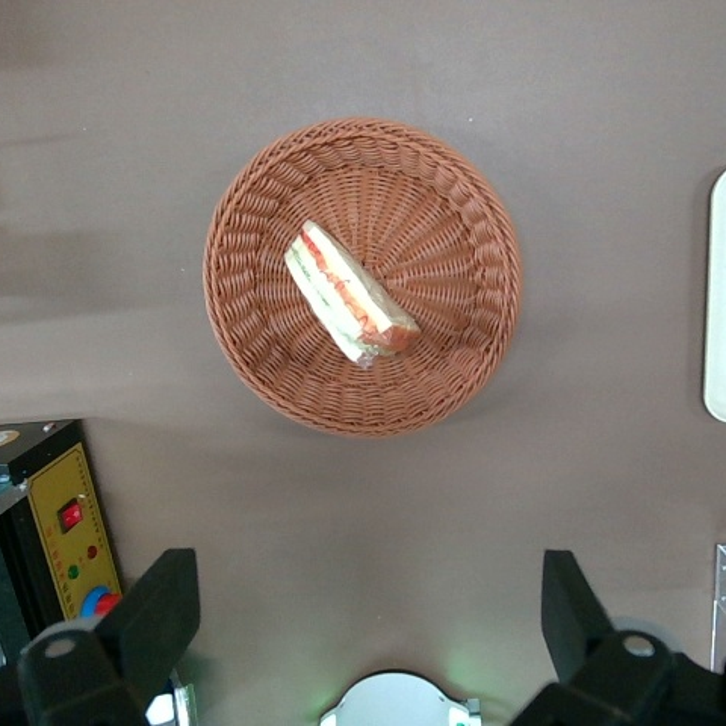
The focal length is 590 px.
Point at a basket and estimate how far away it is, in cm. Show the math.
Location: (256, 325)
Opposite edges: (203, 277), (521, 277)
Apparent size = 521 - 203 = 318 px
Actual size: about 29.1 cm
Distance from the camera = focal length * actual size / apparent size = 590 * 29.1 / 318 = 54.0 cm
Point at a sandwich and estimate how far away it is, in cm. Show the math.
Location: (350, 297)
Opposite edges: (319, 320), (367, 274)
Apparent size = sqrt((367 - 319)^2 + (320 - 274)^2) = 66 px
Actual size: about 5.8 cm
Distance from the camera = focal length * actual size / apparent size = 590 * 5.8 / 66 = 51.8 cm
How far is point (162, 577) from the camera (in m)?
0.130
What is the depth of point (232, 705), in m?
0.740
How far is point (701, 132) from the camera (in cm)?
54.9
